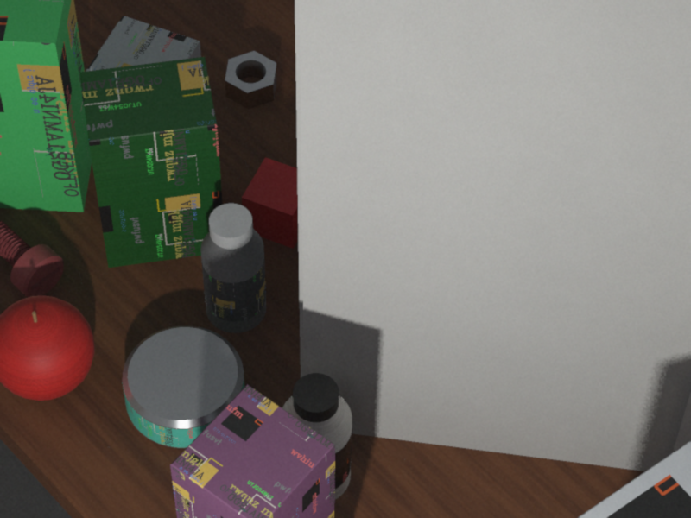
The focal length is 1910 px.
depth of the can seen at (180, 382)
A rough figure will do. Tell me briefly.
Looks like 4 feet.

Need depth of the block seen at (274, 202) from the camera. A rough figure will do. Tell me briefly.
Looks like 5 feet.

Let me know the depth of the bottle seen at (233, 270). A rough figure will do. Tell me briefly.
4 feet from the camera.

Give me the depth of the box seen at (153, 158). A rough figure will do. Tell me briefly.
Around 4 feet.

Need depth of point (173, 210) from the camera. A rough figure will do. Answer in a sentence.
Its depth is about 5 feet.

